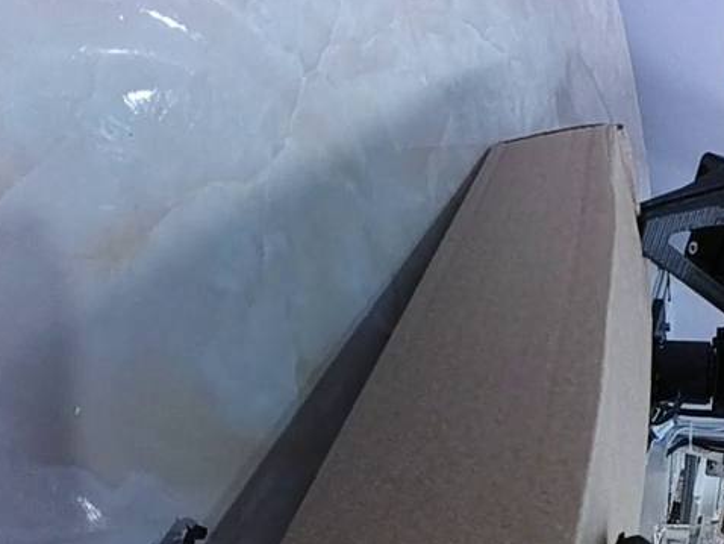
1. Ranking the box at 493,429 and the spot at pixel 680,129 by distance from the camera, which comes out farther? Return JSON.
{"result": "spot at pixel 680,129"}
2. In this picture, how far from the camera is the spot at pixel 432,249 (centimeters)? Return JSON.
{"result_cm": 16.7}
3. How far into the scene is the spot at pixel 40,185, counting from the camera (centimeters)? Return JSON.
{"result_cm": 7.7}
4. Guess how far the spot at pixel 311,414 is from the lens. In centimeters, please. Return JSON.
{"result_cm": 12.4}
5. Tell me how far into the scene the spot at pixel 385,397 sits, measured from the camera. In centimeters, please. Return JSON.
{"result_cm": 11.2}
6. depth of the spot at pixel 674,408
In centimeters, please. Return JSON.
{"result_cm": 43.5}
